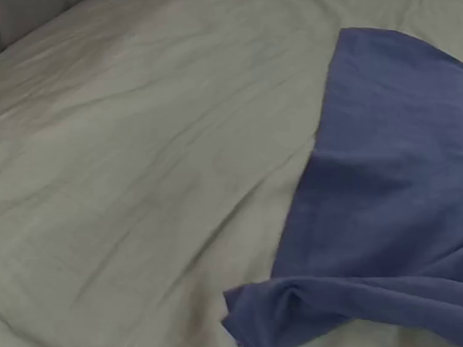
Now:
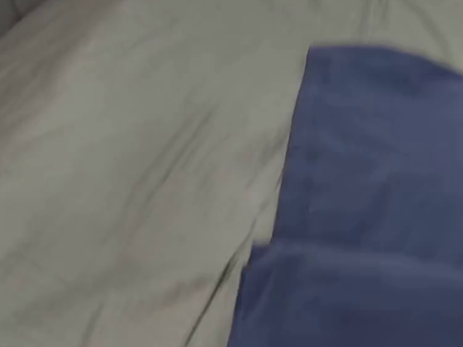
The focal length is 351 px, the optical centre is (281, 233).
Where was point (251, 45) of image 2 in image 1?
[277, 53]
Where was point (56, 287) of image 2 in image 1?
[85, 215]
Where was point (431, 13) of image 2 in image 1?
[440, 45]
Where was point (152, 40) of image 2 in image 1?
[191, 39]
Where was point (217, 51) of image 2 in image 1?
[247, 54]
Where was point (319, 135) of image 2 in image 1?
[328, 126]
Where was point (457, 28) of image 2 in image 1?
out of view
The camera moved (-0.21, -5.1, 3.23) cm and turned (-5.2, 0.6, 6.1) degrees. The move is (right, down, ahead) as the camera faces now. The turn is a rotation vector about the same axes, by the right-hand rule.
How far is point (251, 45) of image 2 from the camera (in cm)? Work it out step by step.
In image 1: (277, 53)
Lens distortion: too large to triangulate
Depth by eye ≈ 32.4 cm
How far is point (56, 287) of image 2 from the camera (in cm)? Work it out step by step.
In image 1: (85, 215)
Lens distortion: too large to triangulate
Depth by eye ≈ 18.5 cm
